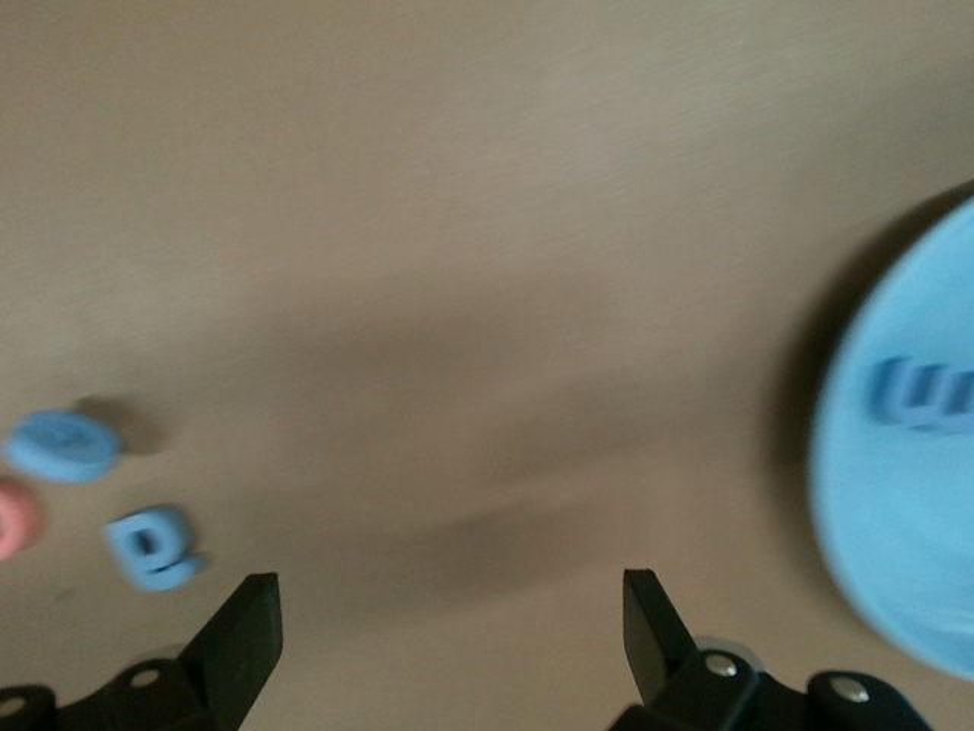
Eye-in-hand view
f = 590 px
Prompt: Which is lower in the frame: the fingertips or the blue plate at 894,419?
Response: the fingertips

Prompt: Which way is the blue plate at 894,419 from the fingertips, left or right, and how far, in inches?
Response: right 6 inches

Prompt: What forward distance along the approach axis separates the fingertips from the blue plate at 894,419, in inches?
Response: 2 inches

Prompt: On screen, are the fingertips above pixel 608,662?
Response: yes

